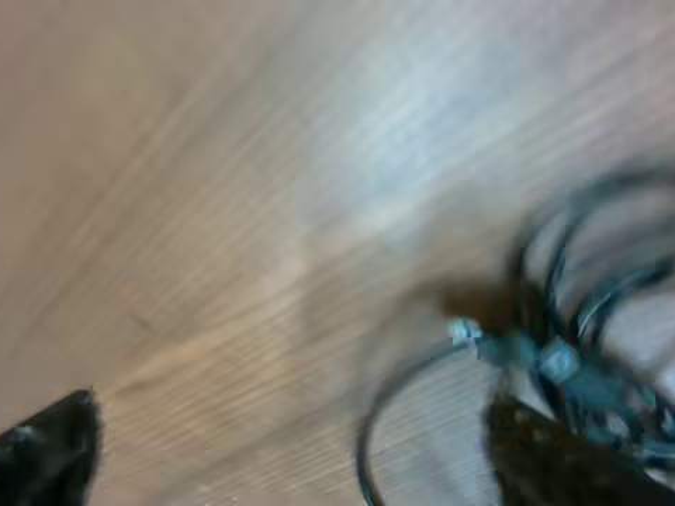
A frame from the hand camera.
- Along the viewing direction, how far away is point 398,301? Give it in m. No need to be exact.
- About 0.23 m
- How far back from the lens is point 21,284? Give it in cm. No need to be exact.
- About 28 cm
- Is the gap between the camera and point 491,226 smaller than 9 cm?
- No
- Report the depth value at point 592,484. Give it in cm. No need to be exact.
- About 7 cm
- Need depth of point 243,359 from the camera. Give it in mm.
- About 253 mm
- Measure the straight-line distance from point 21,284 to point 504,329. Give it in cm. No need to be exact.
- About 29 cm
